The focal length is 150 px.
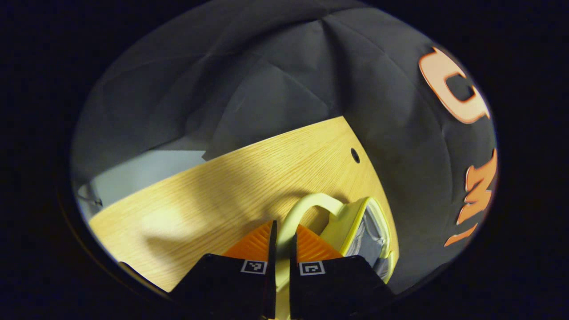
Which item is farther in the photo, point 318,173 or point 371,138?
point 371,138

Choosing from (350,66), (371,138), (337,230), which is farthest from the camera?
(371,138)

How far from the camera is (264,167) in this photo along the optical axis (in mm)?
185

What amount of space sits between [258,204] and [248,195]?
1.7 centimetres

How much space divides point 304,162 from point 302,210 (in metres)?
0.113

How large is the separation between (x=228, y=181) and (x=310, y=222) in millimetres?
129

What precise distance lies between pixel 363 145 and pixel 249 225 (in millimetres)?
508

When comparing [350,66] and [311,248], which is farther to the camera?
[350,66]

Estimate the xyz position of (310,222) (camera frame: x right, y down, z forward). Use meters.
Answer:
(0.038, 0.097, 0.183)

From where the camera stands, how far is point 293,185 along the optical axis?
7.93 inches

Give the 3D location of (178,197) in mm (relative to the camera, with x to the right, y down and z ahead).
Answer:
(-104, 39, 108)

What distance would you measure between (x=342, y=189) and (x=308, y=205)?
0.163 m

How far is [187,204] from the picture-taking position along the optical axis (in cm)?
11.1

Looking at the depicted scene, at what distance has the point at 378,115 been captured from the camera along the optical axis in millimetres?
377

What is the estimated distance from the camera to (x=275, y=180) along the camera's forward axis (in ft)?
0.611

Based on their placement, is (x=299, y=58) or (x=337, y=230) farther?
(x=299, y=58)

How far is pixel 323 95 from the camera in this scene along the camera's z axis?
44.8 centimetres

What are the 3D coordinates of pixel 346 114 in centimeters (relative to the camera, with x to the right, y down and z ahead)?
(23.4, -20.4, 46.2)

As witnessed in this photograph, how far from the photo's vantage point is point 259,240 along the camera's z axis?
0.333 ft

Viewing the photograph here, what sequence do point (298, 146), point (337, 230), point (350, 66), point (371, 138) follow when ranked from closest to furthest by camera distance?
1. point (337, 230)
2. point (298, 146)
3. point (350, 66)
4. point (371, 138)

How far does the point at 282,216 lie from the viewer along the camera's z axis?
0.169 metres

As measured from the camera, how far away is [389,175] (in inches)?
17.80

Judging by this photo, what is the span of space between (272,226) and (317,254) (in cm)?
5.7
